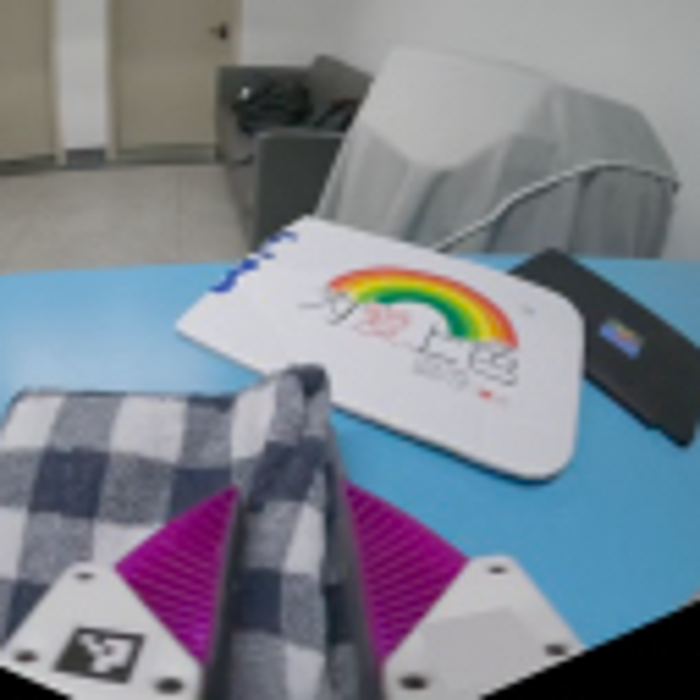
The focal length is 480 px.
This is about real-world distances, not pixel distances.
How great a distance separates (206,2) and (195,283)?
334.1cm

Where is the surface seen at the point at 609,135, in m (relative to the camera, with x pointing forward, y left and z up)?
(0.726, -0.494, 0.371)

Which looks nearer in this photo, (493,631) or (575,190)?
(493,631)

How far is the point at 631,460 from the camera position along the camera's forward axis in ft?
1.002

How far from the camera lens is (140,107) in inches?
114.38

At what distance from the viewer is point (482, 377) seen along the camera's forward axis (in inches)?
12.96

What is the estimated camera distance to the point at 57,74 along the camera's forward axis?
2442 millimetres

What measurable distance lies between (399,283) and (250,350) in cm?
14.9

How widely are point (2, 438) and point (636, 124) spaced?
3.504 ft

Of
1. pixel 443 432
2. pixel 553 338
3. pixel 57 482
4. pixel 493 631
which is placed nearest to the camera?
pixel 493 631

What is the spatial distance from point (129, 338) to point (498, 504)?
0.271 meters

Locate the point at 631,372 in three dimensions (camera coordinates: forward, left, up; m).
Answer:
(0.371, -0.250, -0.025)

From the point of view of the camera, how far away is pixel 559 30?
1180 mm

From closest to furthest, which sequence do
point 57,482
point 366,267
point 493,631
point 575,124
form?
point 493,631, point 57,482, point 366,267, point 575,124

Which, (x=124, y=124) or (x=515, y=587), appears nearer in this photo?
(x=515, y=587)

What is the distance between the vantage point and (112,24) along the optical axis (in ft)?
7.910

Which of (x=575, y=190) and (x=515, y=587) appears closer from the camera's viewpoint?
(x=515, y=587)

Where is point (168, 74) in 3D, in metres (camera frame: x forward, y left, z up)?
(2.837, 1.240, 1.948)

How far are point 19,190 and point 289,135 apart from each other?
85.83 inches

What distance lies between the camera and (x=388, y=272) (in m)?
0.424

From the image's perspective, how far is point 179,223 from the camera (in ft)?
7.653

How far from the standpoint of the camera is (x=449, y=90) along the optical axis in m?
0.800

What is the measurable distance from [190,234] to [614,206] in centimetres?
198.9
